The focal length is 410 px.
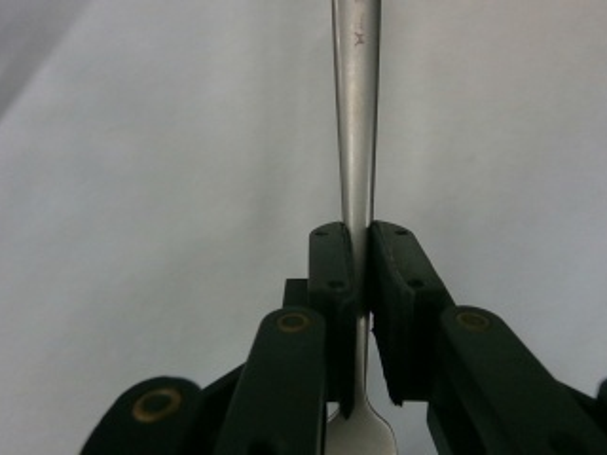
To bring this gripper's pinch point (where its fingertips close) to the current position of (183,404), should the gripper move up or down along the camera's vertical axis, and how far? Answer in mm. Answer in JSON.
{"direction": "down", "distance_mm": 16}

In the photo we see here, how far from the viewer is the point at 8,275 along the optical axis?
0.434ft

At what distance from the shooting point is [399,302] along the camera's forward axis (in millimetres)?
73

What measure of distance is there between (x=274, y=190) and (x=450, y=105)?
6.7 cm

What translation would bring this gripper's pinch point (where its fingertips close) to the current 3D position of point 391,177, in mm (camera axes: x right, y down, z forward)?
(14, -24, 25)

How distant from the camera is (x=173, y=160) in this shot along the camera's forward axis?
135 millimetres

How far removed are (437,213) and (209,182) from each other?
0.251 ft

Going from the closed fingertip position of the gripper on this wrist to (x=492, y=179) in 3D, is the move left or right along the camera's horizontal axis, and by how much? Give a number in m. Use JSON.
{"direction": "right", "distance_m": 0.050}

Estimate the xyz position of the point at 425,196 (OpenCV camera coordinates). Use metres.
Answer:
(0.042, -0.011, 0.138)

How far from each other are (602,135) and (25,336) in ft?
0.672

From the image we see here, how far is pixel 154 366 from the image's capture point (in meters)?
0.134

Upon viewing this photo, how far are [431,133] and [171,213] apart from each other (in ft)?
0.296

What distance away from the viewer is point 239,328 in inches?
5.32

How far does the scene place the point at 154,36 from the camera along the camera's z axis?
0.135 m

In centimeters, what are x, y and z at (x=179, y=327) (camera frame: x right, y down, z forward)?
(-4.0, 3.2, 13.4)

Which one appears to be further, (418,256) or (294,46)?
(294,46)

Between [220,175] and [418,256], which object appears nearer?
[418,256]

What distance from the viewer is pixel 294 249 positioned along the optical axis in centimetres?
13.6

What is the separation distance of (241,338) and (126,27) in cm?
10.7

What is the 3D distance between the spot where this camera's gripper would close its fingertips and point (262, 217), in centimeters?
3.8

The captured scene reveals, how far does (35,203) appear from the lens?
0.133 meters

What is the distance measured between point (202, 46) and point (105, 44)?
0.030 metres

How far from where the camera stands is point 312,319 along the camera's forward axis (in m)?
0.069

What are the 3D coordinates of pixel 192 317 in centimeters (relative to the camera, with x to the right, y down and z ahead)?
(-3.6, 2.9, 13.4)
